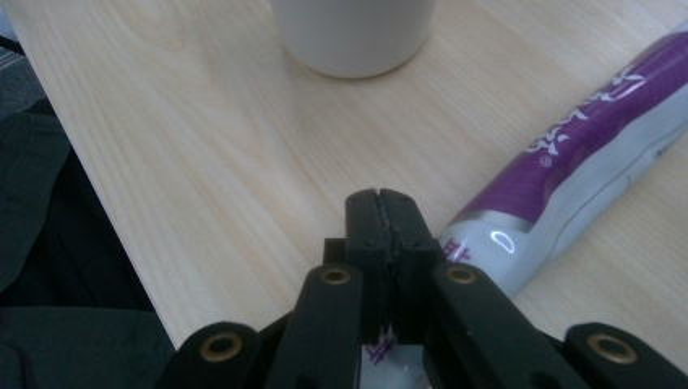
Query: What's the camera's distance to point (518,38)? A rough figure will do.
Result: 162 millimetres
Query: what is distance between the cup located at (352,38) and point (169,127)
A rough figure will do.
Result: 88 millimetres
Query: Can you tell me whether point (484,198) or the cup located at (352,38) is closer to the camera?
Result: point (484,198)
